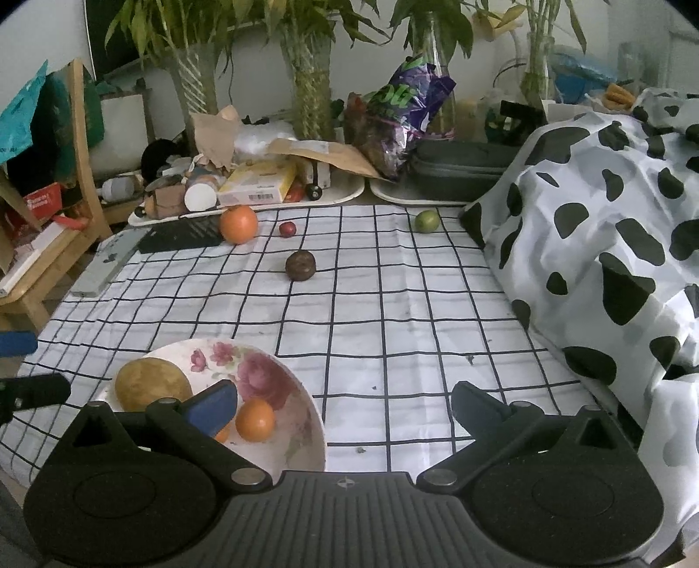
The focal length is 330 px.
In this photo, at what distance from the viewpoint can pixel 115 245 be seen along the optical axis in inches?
17.15

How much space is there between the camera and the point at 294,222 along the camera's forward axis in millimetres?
438

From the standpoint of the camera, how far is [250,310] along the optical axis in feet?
1.038

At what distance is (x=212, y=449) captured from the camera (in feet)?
0.208

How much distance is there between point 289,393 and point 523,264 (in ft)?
0.831

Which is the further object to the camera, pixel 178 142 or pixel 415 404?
pixel 178 142

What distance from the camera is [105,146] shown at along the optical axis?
71.7 cm

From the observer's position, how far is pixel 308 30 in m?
0.390

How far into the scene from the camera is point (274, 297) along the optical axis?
0.330 meters

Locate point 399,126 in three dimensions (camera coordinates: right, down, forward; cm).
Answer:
(8.1, -26.9, 43.8)

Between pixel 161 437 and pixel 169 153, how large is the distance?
0.977m

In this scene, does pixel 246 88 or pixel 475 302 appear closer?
pixel 475 302

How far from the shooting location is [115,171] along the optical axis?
2.604ft

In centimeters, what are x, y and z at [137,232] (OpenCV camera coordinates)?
(-34.9, -12.1, 45.8)

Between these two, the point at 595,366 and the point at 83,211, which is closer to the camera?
the point at 595,366

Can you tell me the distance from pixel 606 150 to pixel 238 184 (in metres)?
0.538

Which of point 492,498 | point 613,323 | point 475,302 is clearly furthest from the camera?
point 475,302

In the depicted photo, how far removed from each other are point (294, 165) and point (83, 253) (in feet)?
2.237

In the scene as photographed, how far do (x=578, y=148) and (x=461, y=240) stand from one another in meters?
0.205

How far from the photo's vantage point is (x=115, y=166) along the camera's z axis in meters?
0.782

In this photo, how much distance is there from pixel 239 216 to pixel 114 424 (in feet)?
1.176

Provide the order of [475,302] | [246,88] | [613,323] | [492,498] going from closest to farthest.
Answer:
[492,498], [613,323], [475,302], [246,88]

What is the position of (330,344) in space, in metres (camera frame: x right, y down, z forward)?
(-0.014, 0.034, 0.280)
